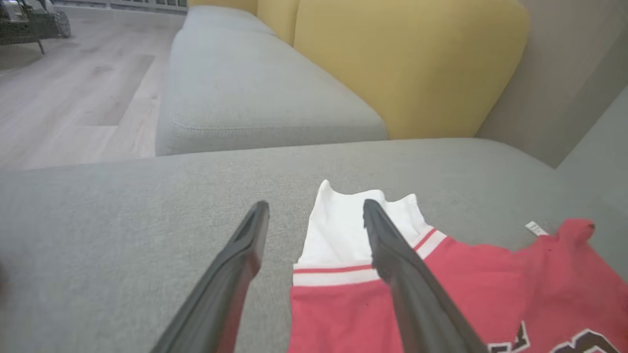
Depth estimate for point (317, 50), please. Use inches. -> 43.0 inches, roughly.
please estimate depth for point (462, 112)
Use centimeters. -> 66.1 centimeters, roughly.
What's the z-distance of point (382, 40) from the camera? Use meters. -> Point (382, 40) sits about 0.700 meters away.
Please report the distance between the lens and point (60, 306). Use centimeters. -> The depth is 15.6 centimeters.
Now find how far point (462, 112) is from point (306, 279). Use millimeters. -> My estimate is 683 millimeters.
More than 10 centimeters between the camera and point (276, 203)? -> yes
